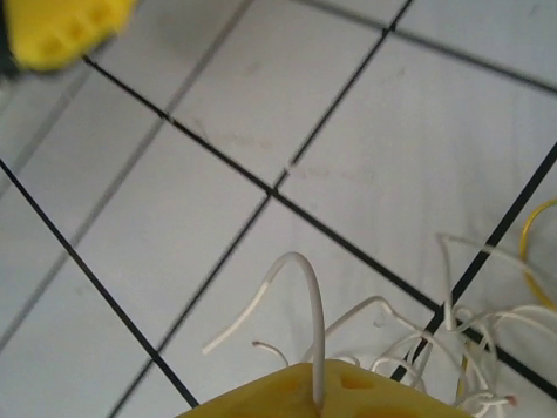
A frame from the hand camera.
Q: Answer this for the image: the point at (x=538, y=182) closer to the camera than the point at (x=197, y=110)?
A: yes
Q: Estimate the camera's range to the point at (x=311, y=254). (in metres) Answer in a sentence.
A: Its depth is about 0.210m.
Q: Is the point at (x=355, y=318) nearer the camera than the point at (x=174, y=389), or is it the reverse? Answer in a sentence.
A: The point at (x=355, y=318) sits closer.
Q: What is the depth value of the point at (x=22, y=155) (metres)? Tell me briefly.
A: Estimated at 0.349m.
